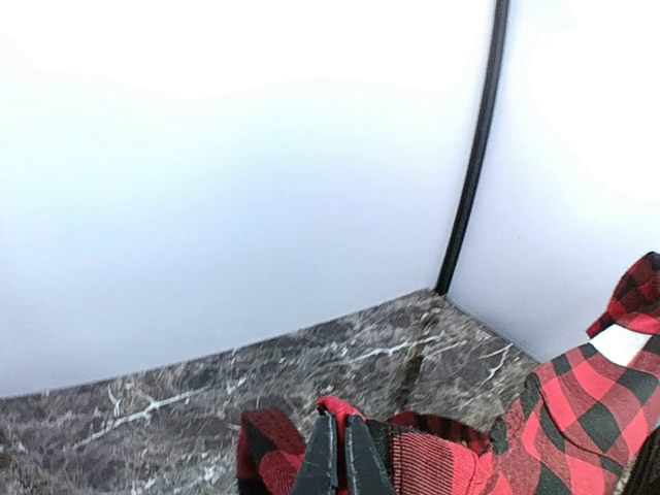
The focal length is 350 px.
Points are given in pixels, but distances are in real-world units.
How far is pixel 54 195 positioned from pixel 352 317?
648mm

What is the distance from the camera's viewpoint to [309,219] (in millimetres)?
646

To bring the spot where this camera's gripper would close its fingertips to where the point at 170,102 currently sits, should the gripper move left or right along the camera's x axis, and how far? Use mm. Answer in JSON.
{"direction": "left", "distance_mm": 216}

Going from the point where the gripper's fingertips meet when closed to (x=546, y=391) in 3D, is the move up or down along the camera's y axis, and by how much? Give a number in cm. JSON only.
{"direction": "down", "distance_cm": 5.4}

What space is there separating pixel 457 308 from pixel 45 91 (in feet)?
3.163

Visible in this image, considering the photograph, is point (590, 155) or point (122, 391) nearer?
point (122, 391)

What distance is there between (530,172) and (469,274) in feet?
1.082

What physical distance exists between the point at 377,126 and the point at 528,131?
0.381m

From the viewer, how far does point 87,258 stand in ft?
1.458

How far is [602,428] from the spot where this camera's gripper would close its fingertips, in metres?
0.244

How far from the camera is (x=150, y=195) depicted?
46.8 cm

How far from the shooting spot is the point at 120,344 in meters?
0.524

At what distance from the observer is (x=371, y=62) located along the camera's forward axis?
0.575 metres

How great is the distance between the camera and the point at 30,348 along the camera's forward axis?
1.398 ft

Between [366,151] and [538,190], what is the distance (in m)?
0.422

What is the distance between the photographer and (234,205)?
1.811ft

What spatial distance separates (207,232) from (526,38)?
819 millimetres

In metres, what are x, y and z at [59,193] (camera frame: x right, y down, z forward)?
(-0.364, -0.072, 0.388)

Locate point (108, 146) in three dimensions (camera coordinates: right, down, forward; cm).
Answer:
(-29.3, -13.4, 40.7)

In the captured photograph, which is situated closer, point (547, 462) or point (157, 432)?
point (547, 462)

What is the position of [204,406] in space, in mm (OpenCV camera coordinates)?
(-198, 266, 522)

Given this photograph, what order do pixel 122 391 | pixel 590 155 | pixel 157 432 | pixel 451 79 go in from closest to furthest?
pixel 157 432
pixel 122 391
pixel 590 155
pixel 451 79

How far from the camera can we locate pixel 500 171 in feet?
2.596

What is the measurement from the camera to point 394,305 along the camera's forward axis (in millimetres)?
863

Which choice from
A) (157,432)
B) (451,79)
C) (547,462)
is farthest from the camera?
(451,79)

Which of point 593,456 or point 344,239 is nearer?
point 593,456

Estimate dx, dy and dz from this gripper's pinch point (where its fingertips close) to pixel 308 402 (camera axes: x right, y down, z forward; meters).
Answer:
(-0.029, 0.213, 0.471)
